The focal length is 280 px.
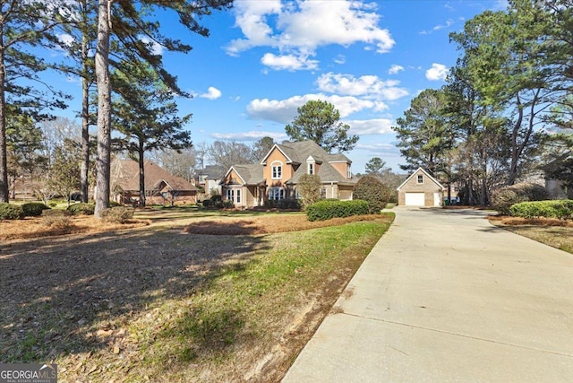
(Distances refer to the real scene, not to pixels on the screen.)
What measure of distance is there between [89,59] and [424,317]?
821 inches

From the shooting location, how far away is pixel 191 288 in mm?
4340

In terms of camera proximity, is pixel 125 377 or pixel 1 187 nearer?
pixel 125 377

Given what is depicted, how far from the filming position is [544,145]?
25.4m

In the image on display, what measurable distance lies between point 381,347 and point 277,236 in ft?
21.8

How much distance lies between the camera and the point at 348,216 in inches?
588

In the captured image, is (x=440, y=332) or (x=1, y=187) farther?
(x=1, y=187)

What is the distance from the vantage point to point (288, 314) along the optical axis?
3.73 m

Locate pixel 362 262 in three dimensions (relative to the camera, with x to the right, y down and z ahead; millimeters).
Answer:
(1750, 1637, 6383)

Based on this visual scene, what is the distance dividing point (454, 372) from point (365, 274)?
2977 millimetres

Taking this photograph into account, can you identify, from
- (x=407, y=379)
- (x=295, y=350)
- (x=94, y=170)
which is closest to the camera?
(x=407, y=379)

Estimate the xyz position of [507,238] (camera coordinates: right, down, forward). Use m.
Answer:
(7.62, 1.61, 9.52)

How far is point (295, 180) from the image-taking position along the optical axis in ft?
90.0

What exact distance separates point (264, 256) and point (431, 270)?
3.56 meters

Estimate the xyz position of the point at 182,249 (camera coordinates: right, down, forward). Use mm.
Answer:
(-2622, 1463, 6934)

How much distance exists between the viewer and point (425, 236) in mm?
9875

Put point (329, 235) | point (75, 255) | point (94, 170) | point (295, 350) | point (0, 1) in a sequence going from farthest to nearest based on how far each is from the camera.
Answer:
point (94, 170), point (0, 1), point (329, 235), point (75, 255), point (295, 350)

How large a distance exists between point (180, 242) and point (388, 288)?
18.9 ft

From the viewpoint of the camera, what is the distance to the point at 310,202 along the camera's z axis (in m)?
19.6

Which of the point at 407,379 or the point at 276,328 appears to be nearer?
the point at 407,379

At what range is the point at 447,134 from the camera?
34.9m

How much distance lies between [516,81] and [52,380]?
19.0 metres

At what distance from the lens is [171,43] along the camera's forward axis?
568 inches
